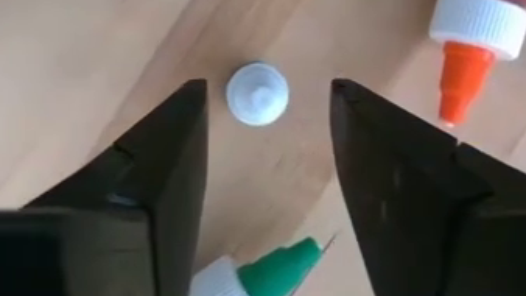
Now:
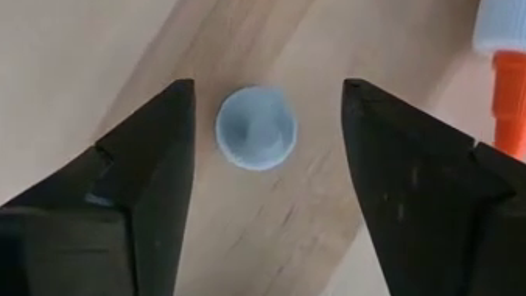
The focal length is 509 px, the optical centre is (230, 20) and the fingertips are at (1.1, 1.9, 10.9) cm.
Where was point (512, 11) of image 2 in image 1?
[459, 11]
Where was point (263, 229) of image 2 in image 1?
[259, 172]
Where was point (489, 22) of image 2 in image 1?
[441, 18]
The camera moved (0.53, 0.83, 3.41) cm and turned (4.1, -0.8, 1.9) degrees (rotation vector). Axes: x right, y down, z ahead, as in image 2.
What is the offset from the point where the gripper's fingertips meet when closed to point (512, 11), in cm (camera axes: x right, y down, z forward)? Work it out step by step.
In image 1: (459, 11)
Lens distortion: small
With the camera's turn undone = (459, 11) rotated by (-4.1, 0.8, -1.9) degrees = (468, 40)
Shift in x = 468 − 512 = -44 px
Pixels from centre = 468 − 230 = 238 px
Depth = (focal length × move right − pixels from centre × move ahead) / shift = (509 × 0.53 − 238 × 3.41) / (-44) = (269.77 − 811.58) / (-44) = -541.81 / (-44) = 12.3 cm
Right of the camera = (x − centre x) × depth / focal length = (512 − 230) × 12.3 / 509 = 6.8 cm
Down from the camera = (y − centre y) × depth / focal length = (11 − 20) × 12.3 / 509 = -0.2 cm
From the fingertips = (right, down, depth) − fingertips = (6.8, -0.2, 12.3) − (1.1, 1.9, 10.9) = (5.7, -2.1, 1.4) cm
Would closing now pinch that exact spot? no
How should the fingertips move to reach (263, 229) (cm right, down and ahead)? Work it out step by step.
In image 1: (259, 172)
Lens distortion: small, but the parallax is too slight for a reliable depth
Depth ≈ 13.5 cm
Right of the camera = (x − centre x) × depth / focal length = (263 − 230) × 13.5 / 509 = 0.9 cm
Down from the camera = (y − centre y) × depth / focal length = (229 − 20) × 13.5 / 509 = 5.5 cm
From the fingertips = (right, down, depth) − fingertips = (0.9, 5.5, 13.5) − (1.1, 1.9, 10.9) = (-0.2, 3.6, 2.6) cm
Would closing now pinch that exact spot? no
